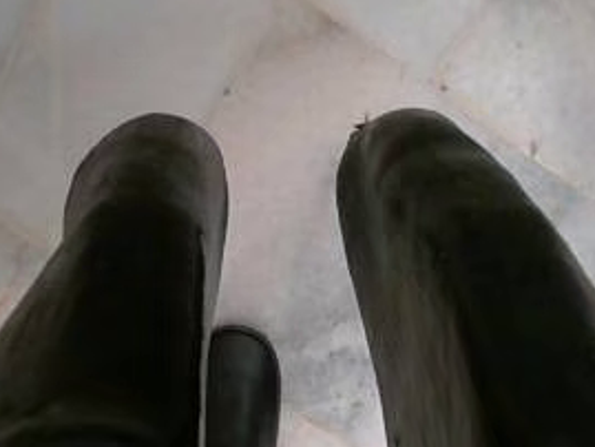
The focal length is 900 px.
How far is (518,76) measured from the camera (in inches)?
25.48

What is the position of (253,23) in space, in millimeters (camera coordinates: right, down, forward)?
(-32, -140, 634)

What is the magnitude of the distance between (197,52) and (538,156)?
0.832ft

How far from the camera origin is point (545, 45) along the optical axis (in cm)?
64.8

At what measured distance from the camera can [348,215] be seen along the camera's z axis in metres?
0.105

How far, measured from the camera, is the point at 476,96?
0.646 m

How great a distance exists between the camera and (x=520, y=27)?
64.6 cm

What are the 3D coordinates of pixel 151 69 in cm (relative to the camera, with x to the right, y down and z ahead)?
(-10.3, -10.8, 63.2)

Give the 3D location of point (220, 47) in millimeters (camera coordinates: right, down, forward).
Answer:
(-55, -123, 634)

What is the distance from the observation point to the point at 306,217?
641 millimetres

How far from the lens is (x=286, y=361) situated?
2.107 ft

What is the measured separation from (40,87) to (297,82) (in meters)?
0.181

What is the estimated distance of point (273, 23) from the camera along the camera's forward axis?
2.084ft

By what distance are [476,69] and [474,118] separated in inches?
1.35

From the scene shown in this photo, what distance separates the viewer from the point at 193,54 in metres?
0.633

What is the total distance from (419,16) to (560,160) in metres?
0.144

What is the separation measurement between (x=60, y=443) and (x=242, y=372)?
0.538 m
